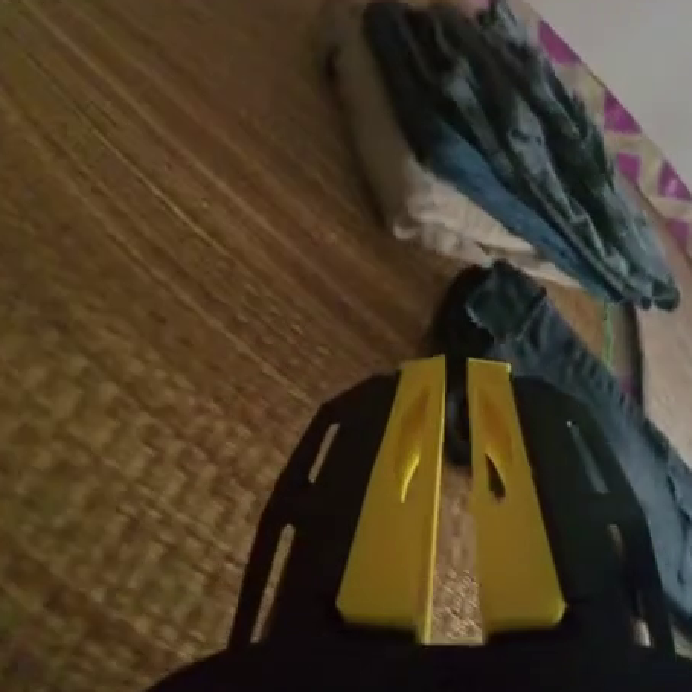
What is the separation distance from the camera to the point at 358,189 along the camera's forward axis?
313 millimetres

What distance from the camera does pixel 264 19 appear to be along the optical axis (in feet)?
1.248

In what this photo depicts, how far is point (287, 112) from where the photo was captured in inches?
12.44

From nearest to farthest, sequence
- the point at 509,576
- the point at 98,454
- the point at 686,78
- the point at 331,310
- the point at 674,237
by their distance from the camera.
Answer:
the point at 509,576 < the point at 98,454 < the point at 331,310 < the point at 686,78 < the point at 674,237

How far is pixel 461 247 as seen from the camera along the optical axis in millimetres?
324

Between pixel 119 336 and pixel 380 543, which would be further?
pixel 119 336

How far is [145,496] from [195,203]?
6.08 inches

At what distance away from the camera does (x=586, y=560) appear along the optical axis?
5.9cm

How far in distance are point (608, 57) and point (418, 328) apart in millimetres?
1867

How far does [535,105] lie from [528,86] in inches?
0.73

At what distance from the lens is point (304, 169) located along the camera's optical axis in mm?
293

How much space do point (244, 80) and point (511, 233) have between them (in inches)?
10.19

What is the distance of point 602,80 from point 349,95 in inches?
68.12

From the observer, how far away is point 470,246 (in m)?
0.327

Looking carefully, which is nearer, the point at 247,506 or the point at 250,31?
the point at 247,506

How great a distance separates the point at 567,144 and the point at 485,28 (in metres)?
0.154

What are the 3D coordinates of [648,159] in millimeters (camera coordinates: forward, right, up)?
(1465, 1280, 857)

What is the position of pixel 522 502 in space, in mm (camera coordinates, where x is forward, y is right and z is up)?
(73, 32, -30)

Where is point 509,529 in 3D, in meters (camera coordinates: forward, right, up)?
(0.069, 0.028, -0.033)

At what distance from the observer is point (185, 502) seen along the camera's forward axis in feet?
0.522

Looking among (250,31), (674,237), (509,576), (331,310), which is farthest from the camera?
(674,237)

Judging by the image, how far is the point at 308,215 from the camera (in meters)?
0.273

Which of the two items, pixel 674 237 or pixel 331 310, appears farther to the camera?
pixel 674 237
